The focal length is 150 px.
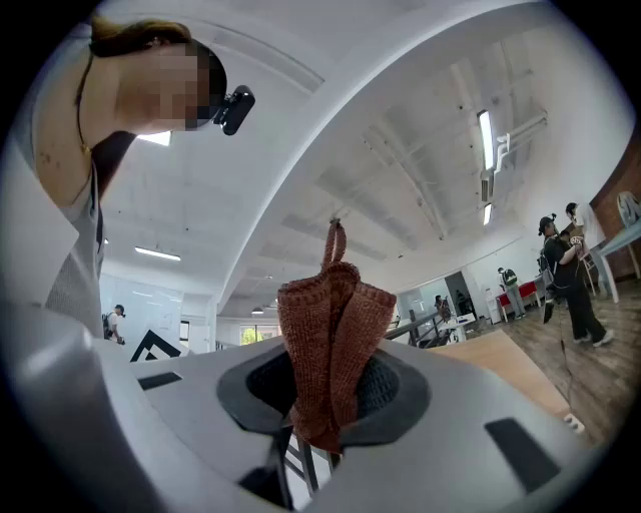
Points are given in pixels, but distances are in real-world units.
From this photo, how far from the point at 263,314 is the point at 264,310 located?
9.06 inches

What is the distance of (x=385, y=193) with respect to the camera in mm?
3182

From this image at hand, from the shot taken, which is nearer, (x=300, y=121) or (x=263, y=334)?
(x=300, y=121)

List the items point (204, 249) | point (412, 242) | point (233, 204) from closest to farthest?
point (233, 204), point (204, 249), point (412, 242)

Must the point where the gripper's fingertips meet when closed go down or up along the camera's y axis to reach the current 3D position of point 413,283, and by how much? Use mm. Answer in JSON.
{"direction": "down", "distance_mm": 1006}

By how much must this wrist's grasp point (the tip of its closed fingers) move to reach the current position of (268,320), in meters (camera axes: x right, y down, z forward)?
(-3.123, 3.348, 7.784)

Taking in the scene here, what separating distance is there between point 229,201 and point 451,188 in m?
5.368

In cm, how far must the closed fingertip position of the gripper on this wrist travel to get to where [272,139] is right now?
287.7

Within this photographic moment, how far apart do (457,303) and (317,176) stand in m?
8.156

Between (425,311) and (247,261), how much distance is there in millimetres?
7798

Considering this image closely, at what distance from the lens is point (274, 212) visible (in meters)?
1.434

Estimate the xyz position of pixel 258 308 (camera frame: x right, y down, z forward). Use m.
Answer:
(-3.330, 2.458, 7.122)

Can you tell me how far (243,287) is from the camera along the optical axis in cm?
684.1

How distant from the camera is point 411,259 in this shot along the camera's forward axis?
645.5cm

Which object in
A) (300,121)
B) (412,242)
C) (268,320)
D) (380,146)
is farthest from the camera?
(268,320)

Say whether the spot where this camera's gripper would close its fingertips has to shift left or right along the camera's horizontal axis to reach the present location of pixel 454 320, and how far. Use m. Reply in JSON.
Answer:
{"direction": "right", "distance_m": 2.168}

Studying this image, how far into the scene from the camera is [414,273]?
6294 millimetres

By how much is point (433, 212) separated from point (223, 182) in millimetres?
5397

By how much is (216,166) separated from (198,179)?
54.8 centimetres

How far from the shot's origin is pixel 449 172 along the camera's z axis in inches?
99.49

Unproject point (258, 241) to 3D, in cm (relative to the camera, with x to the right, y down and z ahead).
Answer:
(-84.1, -22.6, 183.7)

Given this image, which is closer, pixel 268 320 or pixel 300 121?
pixel 300 121

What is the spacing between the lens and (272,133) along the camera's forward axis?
1911 millimetres

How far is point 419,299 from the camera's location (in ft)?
22.037

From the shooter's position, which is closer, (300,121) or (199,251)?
(300,121)

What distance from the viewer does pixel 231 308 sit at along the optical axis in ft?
22.728

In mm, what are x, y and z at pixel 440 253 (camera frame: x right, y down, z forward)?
(4861, -240, 5465)
